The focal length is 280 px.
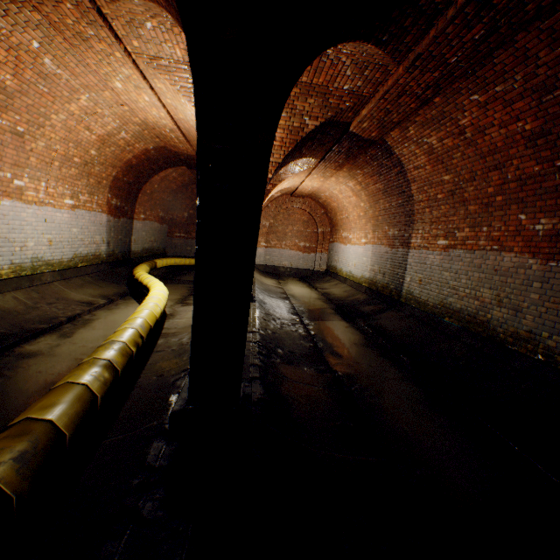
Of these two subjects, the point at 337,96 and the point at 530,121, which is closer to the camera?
the point at 530,121

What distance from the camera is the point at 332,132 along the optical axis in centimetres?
664

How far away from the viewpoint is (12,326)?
479 centimetres

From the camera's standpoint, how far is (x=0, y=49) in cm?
419

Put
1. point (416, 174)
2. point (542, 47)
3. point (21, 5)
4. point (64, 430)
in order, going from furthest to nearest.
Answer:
point (416, 174) > point (21, 5) > point (542, 47) > point (64, 430)

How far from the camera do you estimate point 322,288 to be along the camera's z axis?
13.2 metres

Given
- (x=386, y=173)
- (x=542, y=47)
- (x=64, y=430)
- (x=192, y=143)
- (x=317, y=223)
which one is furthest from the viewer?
(x=317, y=223)

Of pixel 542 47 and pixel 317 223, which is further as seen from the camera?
pixel 317 223

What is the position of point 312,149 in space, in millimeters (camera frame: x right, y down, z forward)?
(898, -3581, 7664)

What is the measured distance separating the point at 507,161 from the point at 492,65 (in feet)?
5.48

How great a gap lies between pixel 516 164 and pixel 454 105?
56.9 inches

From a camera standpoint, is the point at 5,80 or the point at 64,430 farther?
the point at 5,80

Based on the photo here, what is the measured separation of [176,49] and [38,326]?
5.20 m

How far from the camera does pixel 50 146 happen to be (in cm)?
629

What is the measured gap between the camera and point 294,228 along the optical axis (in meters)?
17.2

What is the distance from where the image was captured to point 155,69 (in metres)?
4.85

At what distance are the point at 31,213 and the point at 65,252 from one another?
150 centimetres

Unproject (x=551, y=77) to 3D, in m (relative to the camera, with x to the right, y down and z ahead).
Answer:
(3.45, -2.57, 3.55)

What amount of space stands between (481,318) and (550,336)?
1.29 metres

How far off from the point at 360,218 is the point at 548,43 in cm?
869

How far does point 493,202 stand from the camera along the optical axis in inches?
211

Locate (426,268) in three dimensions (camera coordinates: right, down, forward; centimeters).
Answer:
(387, -31, 740)

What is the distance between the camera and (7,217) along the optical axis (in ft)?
18.6
